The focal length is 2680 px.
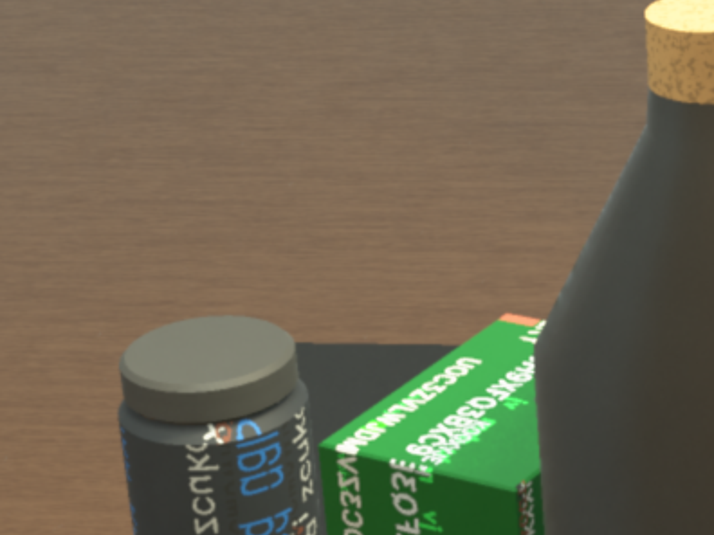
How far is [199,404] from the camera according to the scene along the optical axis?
0.878m

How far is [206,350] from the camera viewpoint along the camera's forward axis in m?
0.902

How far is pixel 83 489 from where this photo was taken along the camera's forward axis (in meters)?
2.640

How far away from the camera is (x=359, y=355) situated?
3.865 ft

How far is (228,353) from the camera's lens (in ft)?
2.945

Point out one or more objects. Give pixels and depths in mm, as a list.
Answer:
- jar [224,503]: 889 mm
